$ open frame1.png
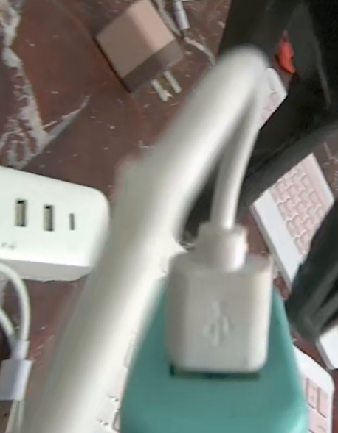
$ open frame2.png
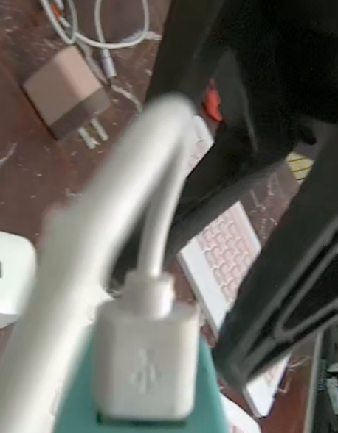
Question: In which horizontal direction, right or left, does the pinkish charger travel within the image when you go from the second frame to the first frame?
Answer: right

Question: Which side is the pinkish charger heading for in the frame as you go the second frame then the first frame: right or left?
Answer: right

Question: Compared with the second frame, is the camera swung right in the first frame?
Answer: no

